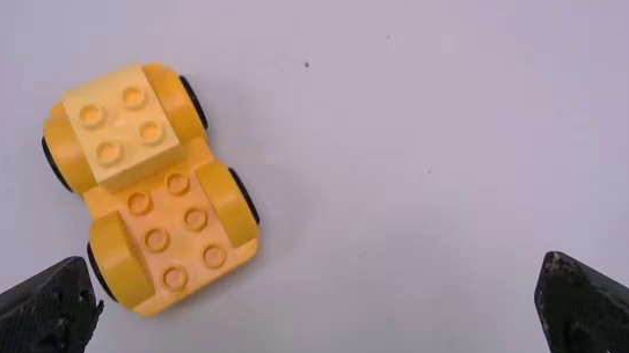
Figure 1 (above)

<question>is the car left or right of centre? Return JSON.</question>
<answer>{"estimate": "left"}</answer>
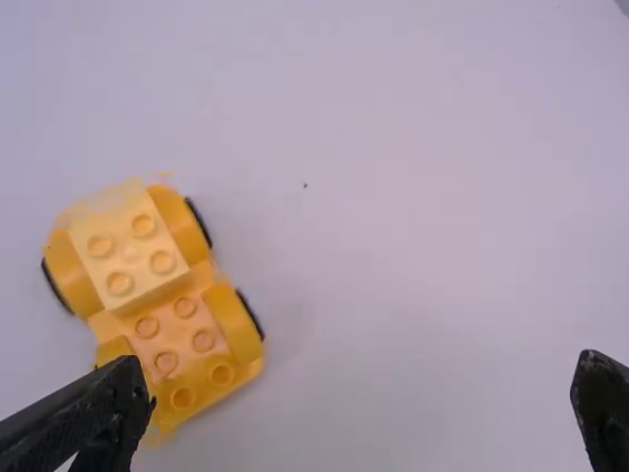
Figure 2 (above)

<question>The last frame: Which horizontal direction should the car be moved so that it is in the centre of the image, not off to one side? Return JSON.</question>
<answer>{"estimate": "right"}</answer>
